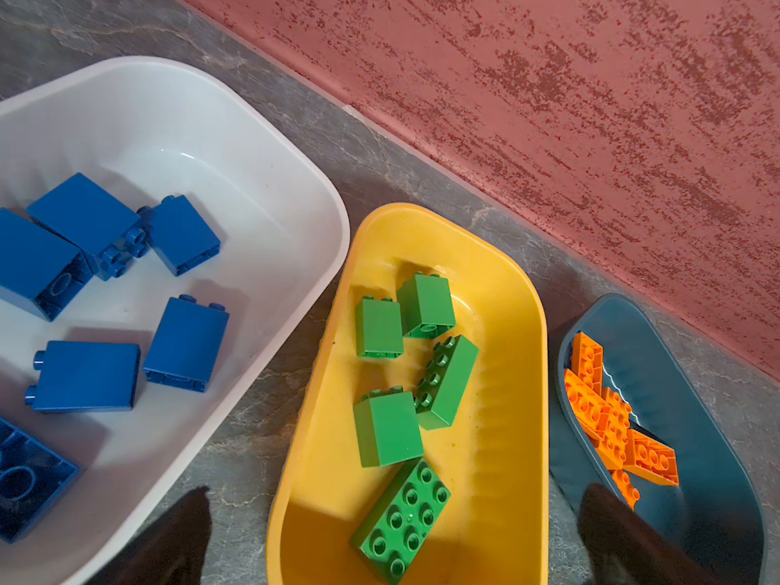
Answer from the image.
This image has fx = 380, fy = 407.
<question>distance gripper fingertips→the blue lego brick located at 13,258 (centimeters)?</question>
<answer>About 21.3 cm.</answer>
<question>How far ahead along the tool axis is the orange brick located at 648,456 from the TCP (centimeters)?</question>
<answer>About 18.8 cm.</answer>
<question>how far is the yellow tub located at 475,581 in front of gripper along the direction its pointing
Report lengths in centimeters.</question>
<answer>About 7.7 cm.</answer>
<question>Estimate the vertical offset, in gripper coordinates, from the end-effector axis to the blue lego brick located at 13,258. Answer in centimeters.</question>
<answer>Up: 2.1 cm.</answer>
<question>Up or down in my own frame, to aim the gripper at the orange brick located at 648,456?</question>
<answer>Down.</answer>
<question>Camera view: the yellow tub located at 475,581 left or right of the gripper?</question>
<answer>Right.</answer>
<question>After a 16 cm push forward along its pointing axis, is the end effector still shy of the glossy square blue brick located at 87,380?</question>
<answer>No.</answer>
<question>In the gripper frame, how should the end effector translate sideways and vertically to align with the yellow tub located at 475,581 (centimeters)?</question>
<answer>Right: 5.4 cm, then down: 17.8 cm.</answer>
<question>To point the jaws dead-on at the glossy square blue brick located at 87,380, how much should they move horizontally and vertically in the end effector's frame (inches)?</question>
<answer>Left: 6.1 in, then down: 1.3 in.</answer>
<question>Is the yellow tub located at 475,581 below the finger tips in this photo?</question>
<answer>Yes.</answer>
